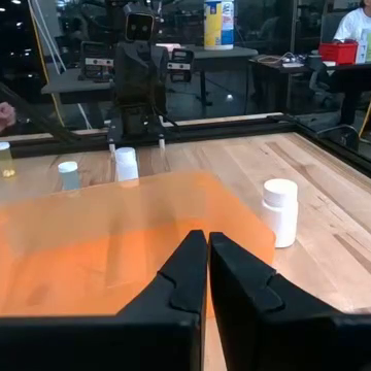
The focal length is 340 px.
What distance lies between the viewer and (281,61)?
2963 mm

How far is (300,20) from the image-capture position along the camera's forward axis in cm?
334.6

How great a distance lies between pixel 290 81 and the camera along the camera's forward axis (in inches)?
128.00

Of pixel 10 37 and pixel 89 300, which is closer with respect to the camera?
pixel 89 300

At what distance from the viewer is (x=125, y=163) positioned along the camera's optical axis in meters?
0.523

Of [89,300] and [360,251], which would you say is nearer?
[89,300]

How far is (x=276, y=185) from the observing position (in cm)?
36.8

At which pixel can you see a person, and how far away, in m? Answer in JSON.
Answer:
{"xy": [369, 30], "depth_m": 2.626}

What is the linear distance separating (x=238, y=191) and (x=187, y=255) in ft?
1.435

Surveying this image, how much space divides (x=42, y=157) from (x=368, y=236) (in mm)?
608

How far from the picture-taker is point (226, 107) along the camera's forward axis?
11.484ft

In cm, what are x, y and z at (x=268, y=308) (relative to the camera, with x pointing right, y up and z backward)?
(1.5, -2.2, -6.0)

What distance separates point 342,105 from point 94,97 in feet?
9.201

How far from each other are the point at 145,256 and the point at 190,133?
17.35 inches

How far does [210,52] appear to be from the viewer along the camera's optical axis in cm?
137.6

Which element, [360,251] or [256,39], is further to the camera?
[256,39]

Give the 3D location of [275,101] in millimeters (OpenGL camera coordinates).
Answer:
(843, 785, -3161)

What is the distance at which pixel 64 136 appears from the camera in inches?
27.87
